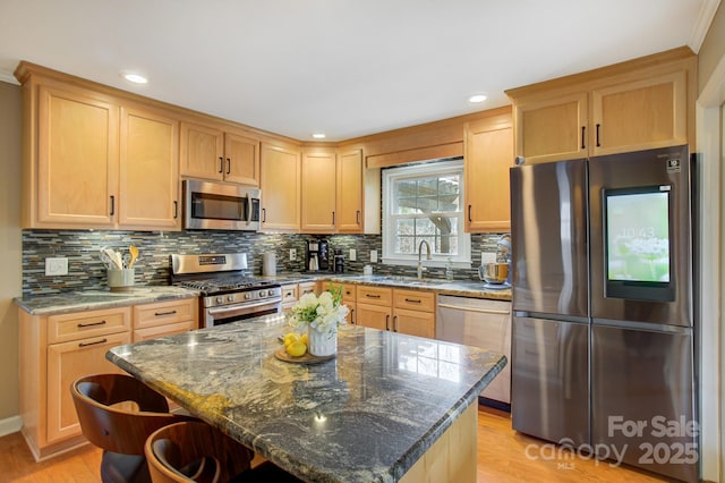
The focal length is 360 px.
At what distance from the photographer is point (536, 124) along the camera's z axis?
2592 mm

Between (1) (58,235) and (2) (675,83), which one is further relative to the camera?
(1) (58,235)

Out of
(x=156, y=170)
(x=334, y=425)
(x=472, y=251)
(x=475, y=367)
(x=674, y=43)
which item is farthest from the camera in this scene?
(x=472, y=251)

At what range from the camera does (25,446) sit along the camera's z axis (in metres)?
2.33

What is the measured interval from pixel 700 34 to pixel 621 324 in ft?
5.19

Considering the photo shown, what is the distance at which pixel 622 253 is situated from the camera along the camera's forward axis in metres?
2.08

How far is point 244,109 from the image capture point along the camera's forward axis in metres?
3.07

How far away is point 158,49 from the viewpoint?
2.08m

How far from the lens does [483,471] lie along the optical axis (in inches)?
83.7

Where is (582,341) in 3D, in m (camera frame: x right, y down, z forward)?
(1.33, 0.61, 2.20)

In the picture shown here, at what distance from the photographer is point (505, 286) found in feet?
9.80

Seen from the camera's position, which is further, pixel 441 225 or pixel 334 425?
pixel 441 225

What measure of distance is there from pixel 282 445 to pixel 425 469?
0.46 m

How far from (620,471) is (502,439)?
0.65m

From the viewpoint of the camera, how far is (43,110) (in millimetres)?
2348

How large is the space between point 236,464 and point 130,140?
8.38ft

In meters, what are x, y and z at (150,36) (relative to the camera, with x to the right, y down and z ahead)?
(-1.14, -1.10, 1.95)

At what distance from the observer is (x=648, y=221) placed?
2.02 meters

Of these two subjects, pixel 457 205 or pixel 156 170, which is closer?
pixel 156 170

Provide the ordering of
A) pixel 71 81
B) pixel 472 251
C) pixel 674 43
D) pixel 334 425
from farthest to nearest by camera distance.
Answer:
pixel 472 251
pixel 71 81
pixel 674 43
pixel 334 425

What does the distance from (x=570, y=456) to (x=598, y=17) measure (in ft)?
8.14

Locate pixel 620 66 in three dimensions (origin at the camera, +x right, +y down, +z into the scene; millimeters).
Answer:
(1595, -1083, 2254)

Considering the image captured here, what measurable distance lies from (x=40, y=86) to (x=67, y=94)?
0.14m
